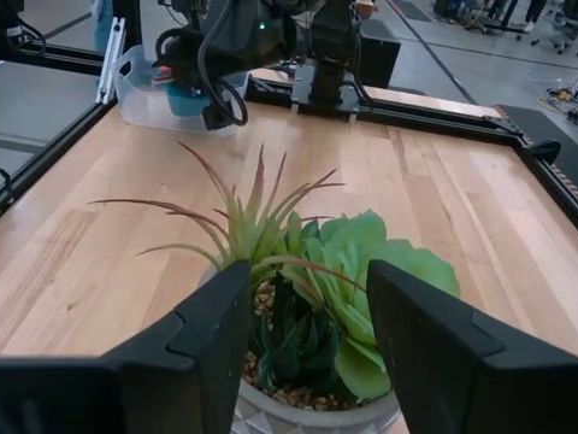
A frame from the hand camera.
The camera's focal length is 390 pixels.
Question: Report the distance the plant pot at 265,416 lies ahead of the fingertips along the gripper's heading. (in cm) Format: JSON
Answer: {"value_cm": 3.4}

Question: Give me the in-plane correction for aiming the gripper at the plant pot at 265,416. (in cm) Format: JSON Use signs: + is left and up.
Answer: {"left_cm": 1.5, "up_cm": -8.6}

